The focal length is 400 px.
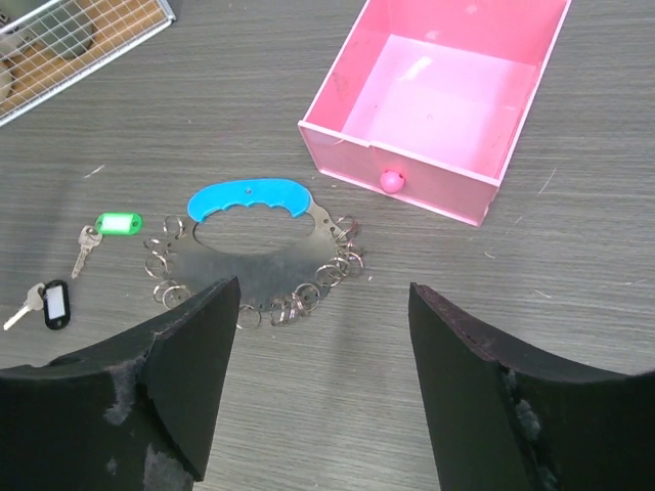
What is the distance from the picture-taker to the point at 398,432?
285 mm

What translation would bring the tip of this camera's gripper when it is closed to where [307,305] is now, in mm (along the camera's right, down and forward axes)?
(-15, 31, 178)

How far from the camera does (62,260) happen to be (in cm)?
38.3

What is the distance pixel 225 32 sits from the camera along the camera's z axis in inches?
17.43

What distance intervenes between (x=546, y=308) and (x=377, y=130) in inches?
8.02

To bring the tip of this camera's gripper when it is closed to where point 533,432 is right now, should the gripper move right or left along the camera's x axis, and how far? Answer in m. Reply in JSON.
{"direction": "right", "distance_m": 0.034}

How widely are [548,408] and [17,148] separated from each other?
0.556 metres

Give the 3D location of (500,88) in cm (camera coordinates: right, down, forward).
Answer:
(15.3, -14.0, 35.4)

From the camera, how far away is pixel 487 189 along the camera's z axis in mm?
263

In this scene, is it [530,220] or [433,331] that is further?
[530,220]

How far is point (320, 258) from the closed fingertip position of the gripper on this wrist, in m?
0.189

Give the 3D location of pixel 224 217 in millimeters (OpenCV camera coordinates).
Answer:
(-96, -25, 368)

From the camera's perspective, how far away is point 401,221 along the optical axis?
33.6cm

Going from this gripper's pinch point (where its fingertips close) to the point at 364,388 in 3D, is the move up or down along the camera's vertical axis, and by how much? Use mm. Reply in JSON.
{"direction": "down", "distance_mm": 89}

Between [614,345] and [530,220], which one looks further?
[530,220]

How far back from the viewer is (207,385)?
0.371 ft

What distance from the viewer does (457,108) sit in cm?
35.6

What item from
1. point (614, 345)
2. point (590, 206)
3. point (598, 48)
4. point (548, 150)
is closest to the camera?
point (614, 345)

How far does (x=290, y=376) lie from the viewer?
31.1cm

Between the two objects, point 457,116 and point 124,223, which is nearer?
point 457,116

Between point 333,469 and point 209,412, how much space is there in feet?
0.676

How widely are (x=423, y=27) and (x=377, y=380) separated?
31.4 cm

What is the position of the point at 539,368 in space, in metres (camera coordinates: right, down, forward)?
(0.037, 0.022, 0.070)

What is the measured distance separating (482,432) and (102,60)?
54.1cm

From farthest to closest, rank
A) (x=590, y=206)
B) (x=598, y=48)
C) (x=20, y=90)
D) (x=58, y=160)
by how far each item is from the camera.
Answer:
(x=20, y=90)
(x=58, y=160)
(x=598, y=48)
(x=590, y=206)

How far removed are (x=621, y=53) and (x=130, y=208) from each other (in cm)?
47.2

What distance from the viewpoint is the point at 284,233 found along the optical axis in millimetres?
352
